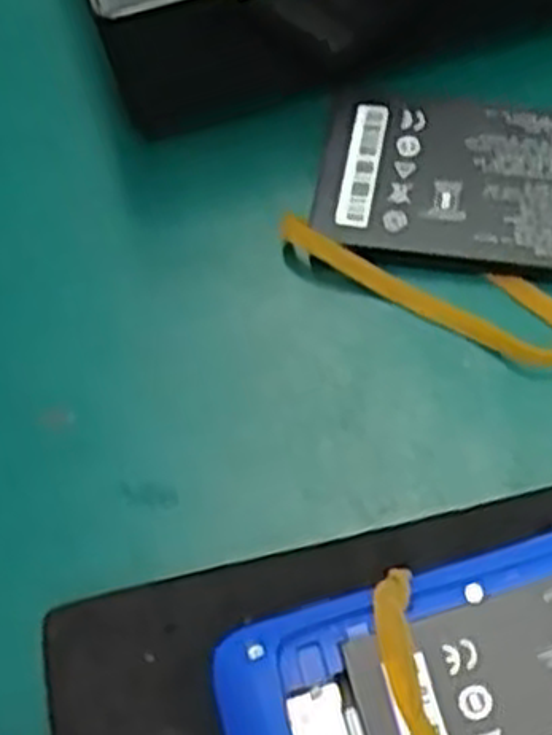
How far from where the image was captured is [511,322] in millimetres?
320

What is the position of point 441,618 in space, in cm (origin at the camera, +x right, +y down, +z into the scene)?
(3.7, 5.6, 25.7)

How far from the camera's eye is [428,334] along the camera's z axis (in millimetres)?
323

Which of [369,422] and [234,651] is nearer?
[234,651]

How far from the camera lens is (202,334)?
1.077 ft

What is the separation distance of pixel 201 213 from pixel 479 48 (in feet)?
0.339

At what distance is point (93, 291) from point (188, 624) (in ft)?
0.341

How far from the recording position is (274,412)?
0.316m

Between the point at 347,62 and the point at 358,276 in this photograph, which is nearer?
the point at 358,276

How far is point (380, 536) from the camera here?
0.291 metres

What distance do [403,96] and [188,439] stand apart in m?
0.124

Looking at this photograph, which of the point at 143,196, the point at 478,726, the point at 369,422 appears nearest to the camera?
the point at 478,726

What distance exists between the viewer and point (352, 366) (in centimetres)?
32.3

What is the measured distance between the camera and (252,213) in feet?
1.146

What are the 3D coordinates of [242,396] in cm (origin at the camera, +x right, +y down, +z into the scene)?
(-0.9, 0.8, 31.9)

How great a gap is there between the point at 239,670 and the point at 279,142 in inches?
6.75

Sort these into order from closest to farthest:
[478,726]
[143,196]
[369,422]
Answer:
[478,726] → [369,422] → [143,196]

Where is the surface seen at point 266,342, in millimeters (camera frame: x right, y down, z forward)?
(-2, -7, 325)

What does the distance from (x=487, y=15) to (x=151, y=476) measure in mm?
175

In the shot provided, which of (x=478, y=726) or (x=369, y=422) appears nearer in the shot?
(x=478, y=726)

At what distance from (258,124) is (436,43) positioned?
0.062 m

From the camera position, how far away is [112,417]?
0.315m

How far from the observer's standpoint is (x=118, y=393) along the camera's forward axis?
12.51 inches
